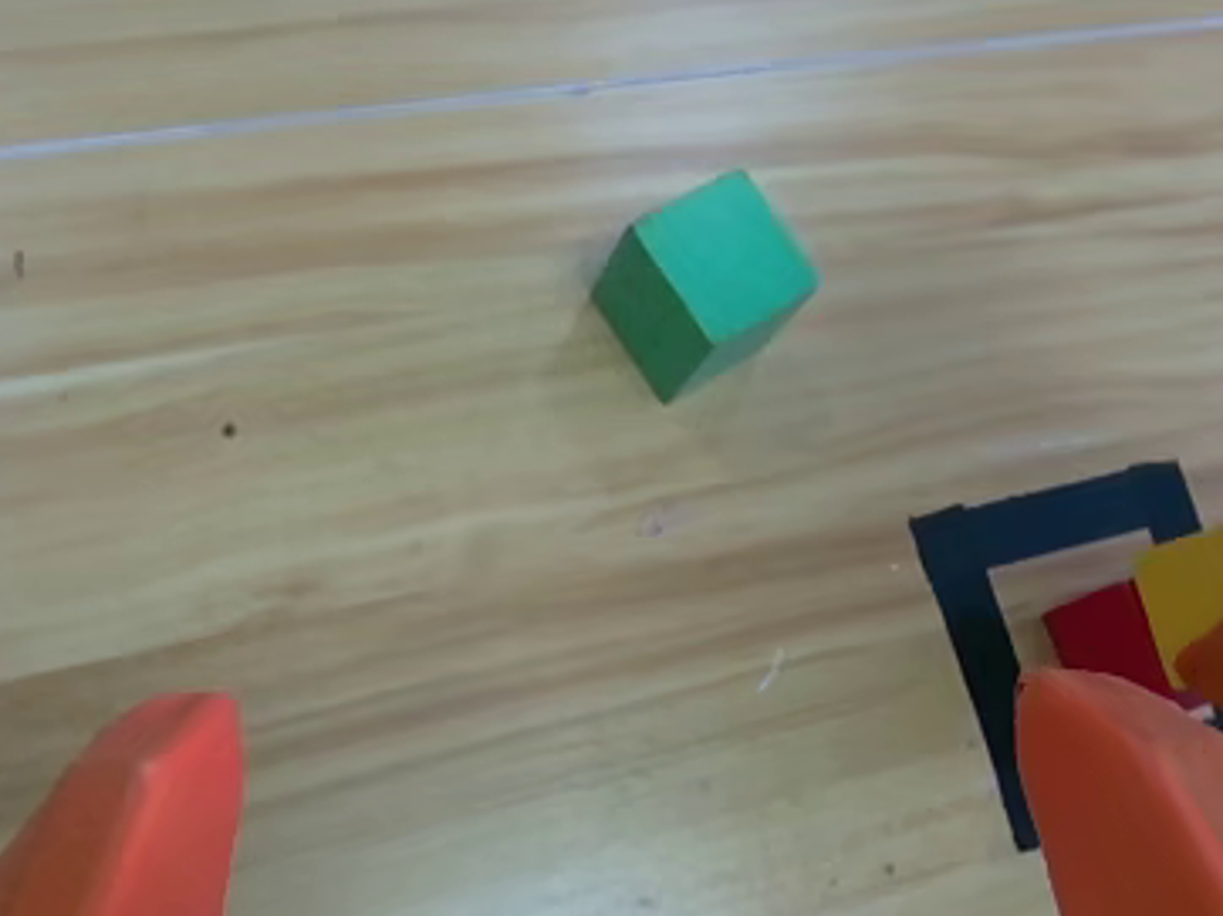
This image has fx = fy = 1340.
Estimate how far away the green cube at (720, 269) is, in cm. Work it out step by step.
Actual span ≈ 5.6 cm
Edges: (616, 339), (785, 227)
Span in pixels = sqrt((785 - 616)^2 + (339 - 227)^2) = 203 px
Depth = focal length * actual span / span in pixels = 1340 * 5.6 / 203 = 37.0 cm
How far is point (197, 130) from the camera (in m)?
0.371
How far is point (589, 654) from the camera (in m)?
0.365
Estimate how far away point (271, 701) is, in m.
0.341
